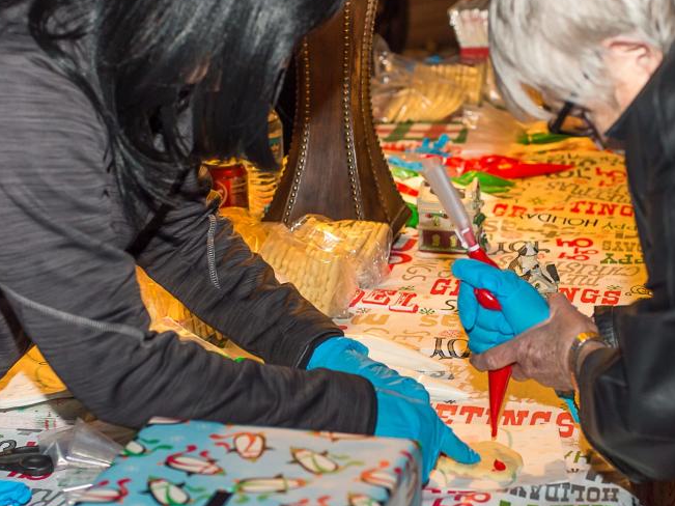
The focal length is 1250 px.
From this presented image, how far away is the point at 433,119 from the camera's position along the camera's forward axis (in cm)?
275

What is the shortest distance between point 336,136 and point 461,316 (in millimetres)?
601

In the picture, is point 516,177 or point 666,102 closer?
point 666,102

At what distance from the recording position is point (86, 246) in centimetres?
119

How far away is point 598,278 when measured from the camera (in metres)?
1.89

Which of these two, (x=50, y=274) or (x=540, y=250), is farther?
(x=540, y=250)

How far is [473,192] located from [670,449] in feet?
3.10

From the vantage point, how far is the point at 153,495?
1044 millimetres

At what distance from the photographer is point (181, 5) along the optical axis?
1.15 meters

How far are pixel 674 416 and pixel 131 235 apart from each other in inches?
22.8

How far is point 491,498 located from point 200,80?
530 mm

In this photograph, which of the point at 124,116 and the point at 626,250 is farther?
the point at 626,250

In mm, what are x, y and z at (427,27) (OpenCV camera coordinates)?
(436, -1086, 6053)

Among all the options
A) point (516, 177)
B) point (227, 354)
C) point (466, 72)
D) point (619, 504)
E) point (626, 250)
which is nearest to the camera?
point (619, 504)

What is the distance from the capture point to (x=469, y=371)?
5.35 ft

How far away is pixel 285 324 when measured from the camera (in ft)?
5.18

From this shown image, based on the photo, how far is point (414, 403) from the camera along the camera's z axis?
136 cm

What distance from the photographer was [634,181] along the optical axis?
1137 millimetres

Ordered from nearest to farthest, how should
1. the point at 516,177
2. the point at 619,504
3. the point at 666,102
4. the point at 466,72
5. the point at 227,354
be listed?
the point at 666,102
the point at 619,504
the point at 227,354
the point at 516,177
the point at 466,72

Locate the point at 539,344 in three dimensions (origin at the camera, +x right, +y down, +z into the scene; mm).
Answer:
(226, 102, 1387)

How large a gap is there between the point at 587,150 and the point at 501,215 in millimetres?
445

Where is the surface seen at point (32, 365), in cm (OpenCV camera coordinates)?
(-39, 15, 165)

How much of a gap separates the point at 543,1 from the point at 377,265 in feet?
2.76
